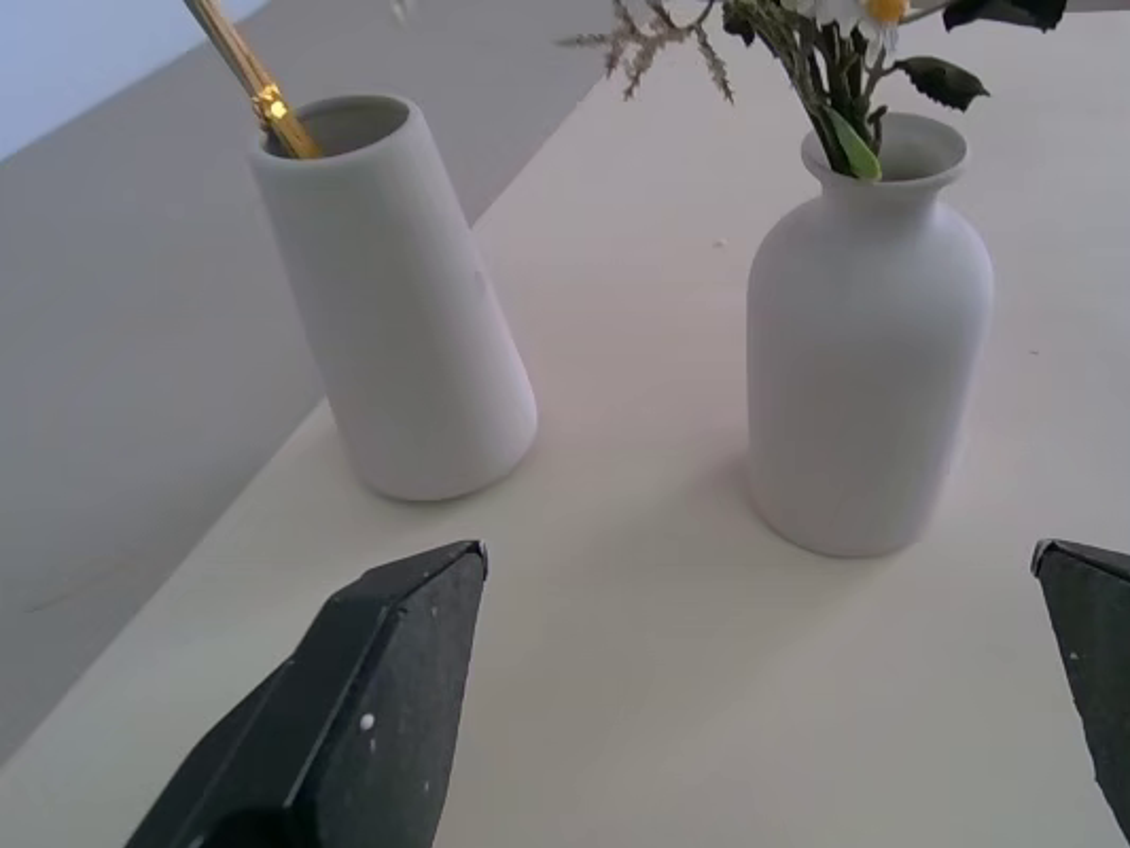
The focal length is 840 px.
Operator: Determine the physical width of the taller cone vase. Round it. Say it as you would aloud.
Robot: seven centimetres
Operator: What is the real-world size of the taller cone vase at its longest? Round it. Say it as you would aloud.
Robot: fifteen centimetres
Operator: Give me the depth of the taller cone vase. Round it. Say it as you would aloud.
Robot: twenty-eight centimetres
